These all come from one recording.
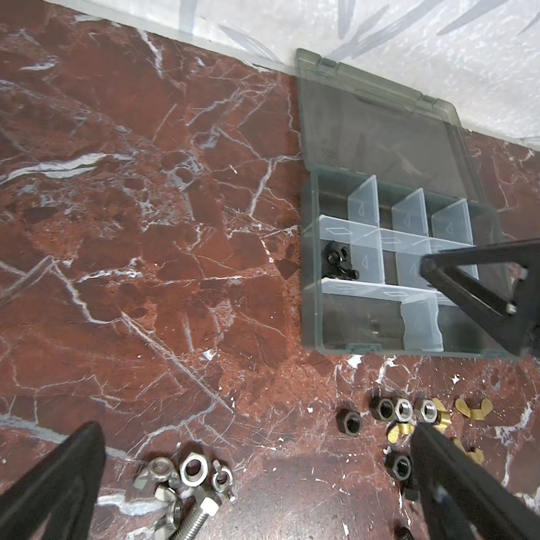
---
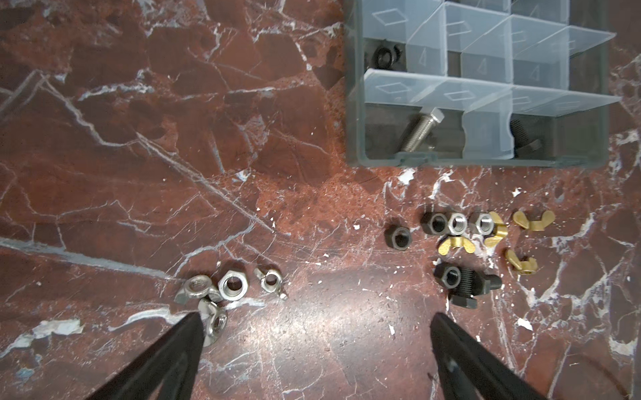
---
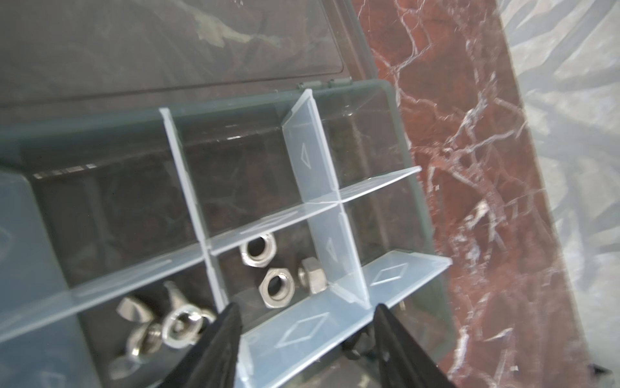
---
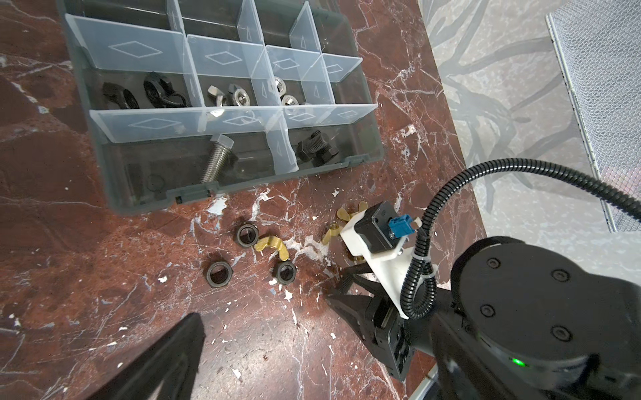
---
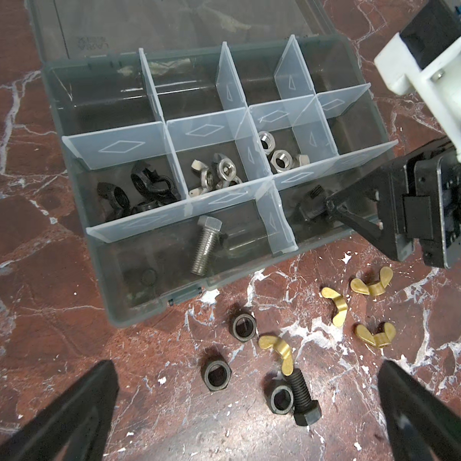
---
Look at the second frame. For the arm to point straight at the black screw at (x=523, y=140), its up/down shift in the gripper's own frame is twenty-eight millimetres up.
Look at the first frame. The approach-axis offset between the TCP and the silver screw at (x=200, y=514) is eighty millimetres.
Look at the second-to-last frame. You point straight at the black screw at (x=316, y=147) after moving zero millimetres to the left and fifteen millimetres up.
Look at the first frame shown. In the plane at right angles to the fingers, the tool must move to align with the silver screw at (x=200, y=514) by fifty millimetres to the left and one hundred ninety-nine millimetres down.
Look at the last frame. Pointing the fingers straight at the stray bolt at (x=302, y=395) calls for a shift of forty-nine millimetres to the right and one hundred forty-six millimetres down.
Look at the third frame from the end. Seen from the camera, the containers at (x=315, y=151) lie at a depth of one hundred thirty-two millimetres.
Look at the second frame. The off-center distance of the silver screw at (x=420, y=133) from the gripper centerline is one hundred eight millimetres to the right.
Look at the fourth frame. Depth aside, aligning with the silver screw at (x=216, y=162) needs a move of one hundred two millimetres to the left and seventeen millimetres up.
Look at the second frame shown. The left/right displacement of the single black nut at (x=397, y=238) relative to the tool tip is eighty-nine millimetres to the right.
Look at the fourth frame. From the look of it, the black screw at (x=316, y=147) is two hundred eighty-four millimetres from the camera.
